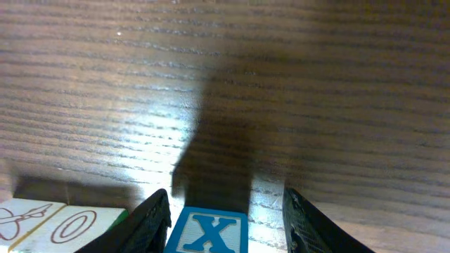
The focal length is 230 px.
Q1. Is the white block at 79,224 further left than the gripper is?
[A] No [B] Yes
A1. [B] Yes

